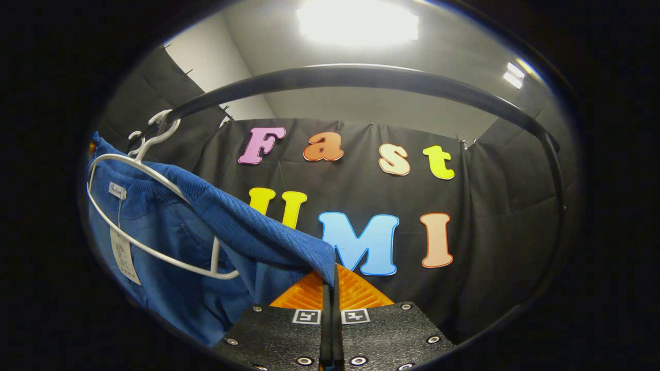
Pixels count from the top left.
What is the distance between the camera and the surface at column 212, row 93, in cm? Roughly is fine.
8 centimetres.

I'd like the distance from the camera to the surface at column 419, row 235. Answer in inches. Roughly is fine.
25 inches.

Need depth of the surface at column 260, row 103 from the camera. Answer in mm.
1857 millimetres.

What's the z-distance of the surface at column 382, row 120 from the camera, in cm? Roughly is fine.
214 centimetres.

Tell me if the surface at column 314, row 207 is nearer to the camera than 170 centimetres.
Yes.

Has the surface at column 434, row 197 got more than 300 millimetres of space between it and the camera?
Yes.

